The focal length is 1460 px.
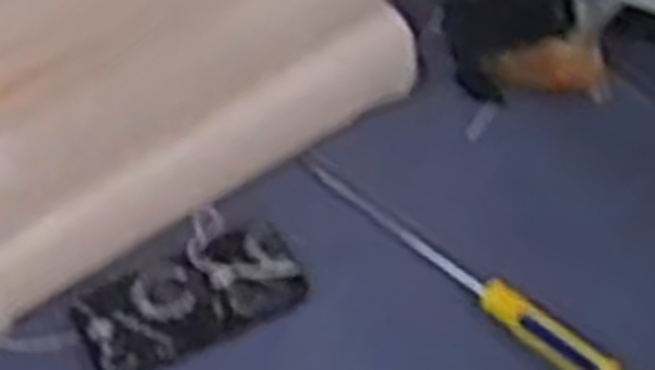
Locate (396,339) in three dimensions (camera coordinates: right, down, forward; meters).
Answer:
(0.050, 0.113, 1.069)

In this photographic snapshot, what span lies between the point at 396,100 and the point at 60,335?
1.154 feet

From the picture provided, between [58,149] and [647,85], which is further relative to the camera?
[647,85]

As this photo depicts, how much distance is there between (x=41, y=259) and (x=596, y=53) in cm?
49.1

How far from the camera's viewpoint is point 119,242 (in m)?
1.110

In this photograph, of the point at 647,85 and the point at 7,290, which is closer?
the point at 7,290

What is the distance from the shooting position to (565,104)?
4.015 ft

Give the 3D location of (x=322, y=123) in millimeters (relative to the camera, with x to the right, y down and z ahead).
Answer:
(-4, -51, 1210)

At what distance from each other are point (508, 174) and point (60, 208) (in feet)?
1.187

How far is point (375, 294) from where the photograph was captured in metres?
1.095

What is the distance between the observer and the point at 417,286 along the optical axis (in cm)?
109.9

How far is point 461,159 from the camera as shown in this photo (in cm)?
118.1

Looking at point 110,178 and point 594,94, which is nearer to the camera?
point 110,178

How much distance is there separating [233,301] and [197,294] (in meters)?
0.027

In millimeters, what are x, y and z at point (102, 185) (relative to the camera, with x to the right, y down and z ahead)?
(-164, 0, 1072)

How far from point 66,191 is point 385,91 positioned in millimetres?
314

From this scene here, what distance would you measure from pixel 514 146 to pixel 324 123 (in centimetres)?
15.9

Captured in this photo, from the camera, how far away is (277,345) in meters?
1.071

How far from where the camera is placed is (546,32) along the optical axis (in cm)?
122.2

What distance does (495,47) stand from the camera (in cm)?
122.6

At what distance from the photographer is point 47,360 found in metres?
1.062
